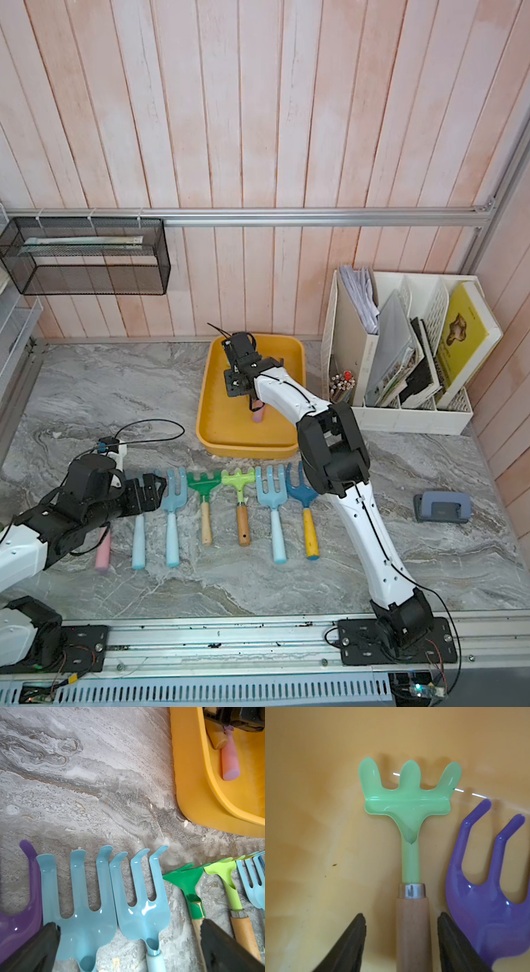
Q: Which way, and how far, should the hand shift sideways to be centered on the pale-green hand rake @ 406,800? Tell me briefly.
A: Roughly 0.2 centimeters right.
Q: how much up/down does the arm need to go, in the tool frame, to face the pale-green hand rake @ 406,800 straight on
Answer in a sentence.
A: That's 6.0 centimeters up, gripper frame.
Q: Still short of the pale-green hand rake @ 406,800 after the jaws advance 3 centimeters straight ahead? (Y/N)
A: Y
